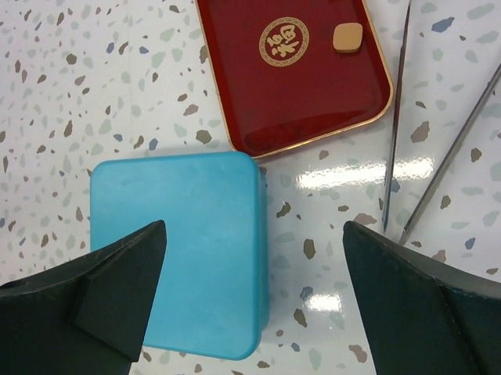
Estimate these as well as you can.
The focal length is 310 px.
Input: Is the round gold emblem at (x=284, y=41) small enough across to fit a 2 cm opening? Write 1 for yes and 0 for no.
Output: 0
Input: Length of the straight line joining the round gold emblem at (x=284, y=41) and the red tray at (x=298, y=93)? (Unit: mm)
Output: ~62 mm
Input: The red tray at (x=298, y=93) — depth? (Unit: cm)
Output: 32.5 cm, roughly.
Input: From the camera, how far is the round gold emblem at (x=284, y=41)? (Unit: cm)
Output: I'd estimate 33.3 cm.
